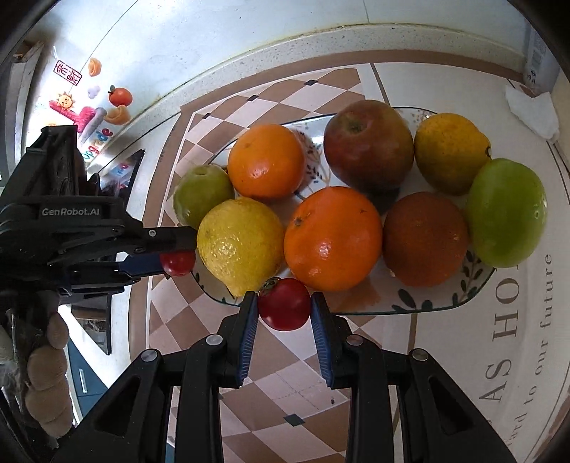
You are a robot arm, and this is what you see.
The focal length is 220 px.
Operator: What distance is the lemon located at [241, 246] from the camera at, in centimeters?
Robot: Close to 13 cm.
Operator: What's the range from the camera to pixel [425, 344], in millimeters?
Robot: 122 mm from the camera.
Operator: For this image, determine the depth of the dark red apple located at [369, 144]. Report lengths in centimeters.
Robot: It's about 11 cm away.
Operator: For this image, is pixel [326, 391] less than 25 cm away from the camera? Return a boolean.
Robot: True
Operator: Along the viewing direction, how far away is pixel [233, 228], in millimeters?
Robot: Maybe 126 mm.
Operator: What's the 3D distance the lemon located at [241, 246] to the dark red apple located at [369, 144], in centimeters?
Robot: Somewhere around 9 cm.
